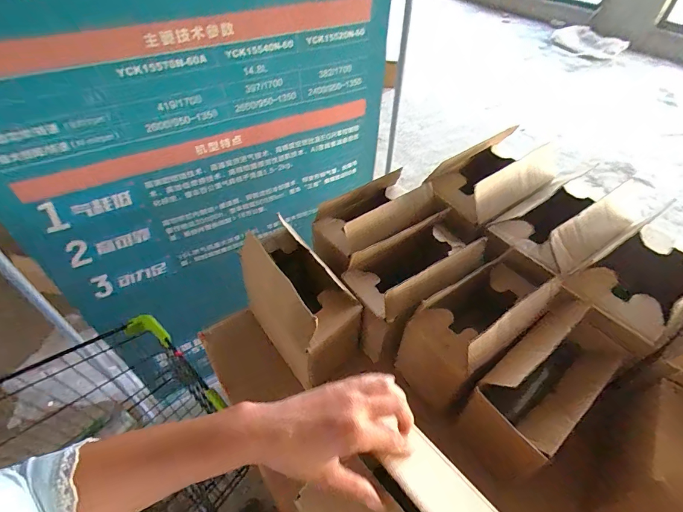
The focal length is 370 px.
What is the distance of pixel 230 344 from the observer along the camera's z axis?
660 mm

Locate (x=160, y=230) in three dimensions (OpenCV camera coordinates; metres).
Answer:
(-0.398, -0.056, 0.806)

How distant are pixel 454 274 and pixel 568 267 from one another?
16.0 centimetres

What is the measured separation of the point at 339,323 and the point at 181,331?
0.672 meters

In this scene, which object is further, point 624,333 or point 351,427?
point 624,333

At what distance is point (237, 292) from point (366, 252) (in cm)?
58.3

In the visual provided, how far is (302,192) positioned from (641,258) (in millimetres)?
941

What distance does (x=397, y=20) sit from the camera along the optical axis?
766 millimetres

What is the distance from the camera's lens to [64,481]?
0.289 meters

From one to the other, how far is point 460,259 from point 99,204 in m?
0.682

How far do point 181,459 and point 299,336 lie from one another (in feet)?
0.625

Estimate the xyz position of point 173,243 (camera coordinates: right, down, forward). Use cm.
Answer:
(-38.4, -2.8, 83.7)

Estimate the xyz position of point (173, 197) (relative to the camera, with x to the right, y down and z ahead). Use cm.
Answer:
(-35.4, -12.3, 77.1)

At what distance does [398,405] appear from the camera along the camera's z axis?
1.091 ft

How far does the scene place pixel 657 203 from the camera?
2.110 metres

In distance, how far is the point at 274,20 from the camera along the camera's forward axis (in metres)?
0.645

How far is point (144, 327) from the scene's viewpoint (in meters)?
0.723

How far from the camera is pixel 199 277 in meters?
0.929

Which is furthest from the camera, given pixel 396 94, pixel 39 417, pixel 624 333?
pixel 396 94

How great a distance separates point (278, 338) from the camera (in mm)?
464

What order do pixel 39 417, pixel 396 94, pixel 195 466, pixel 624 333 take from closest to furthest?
1. pixel 195 466
2. pixel 624 333
3. pixel 39 417
4. pixel 396 94

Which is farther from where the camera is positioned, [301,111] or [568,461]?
[301,111]

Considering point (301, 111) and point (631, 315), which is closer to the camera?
point (631, 315)
